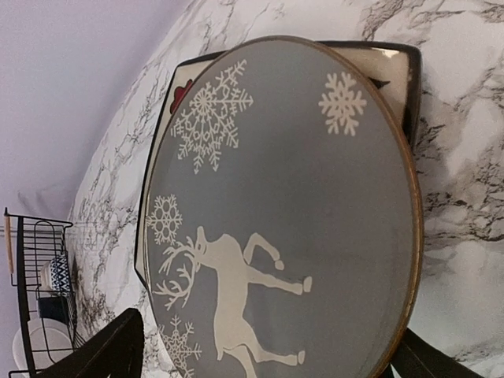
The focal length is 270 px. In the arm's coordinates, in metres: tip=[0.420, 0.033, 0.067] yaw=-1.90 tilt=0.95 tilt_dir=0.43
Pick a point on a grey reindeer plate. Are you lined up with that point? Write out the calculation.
Grey reindeer plate: pixel (279, 238)
Going straight down, the gripper lands at: (291, 308)
Gap right in the picture ≈ -0.008 m
Gap up in the picture ≈ 0.033 m
Picture right, in the arm's axes = (cos(yaw), sin(yaw)) = (cos(-1.90), sin(-1.90)) = (-0.323, -0.946)
Picture up, in the arm's axes = (-sin(yaw), cos(yaw)) = (0.946, -0.323)
Move = gap right × picture right + gap up × picture up = -0.008 × (-0.323, -0.946) + 0.033 × (0.946, -0.323) = (0.034, -0.003) m
Goal = tip + move = (0.420, 0.033) + (0.034, -0.003) = (0.454, 0.030) m
Distance to move = √(0.034² + (-0.003)²) = 0.034 m
Lined up (within 0.02 m)? 0.034 ≥ 0.02, so no
